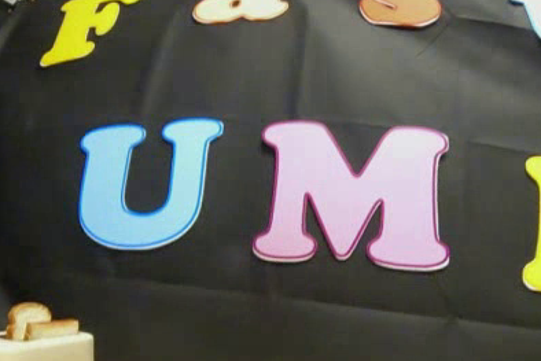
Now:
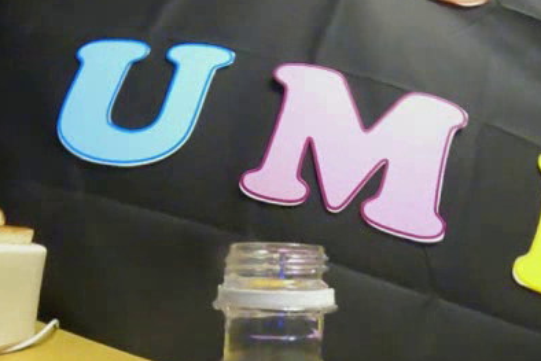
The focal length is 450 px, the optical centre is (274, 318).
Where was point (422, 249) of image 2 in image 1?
[431, 276]
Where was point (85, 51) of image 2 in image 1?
[87, 141]
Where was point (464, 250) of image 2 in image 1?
[472, 269]
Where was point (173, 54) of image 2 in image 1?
[168, 132]
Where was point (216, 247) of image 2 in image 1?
[242, 311]
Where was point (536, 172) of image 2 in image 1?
[526, 178]
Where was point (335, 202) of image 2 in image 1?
[342, 249]
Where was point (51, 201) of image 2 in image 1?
[86, 288]
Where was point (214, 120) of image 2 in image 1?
[218, 191]
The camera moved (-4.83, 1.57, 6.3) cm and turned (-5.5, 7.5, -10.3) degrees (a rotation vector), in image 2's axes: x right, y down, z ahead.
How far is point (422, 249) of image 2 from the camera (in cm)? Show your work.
In image 1: (431, 276)
Lens distortion: too large to triangulate
Estimated depth ≈ 68.5 cm
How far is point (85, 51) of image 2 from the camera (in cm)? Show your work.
In image 1: (87, 141)
Lens distortion: too large to triangulate
Estimated depth ≈ 69.4 cm
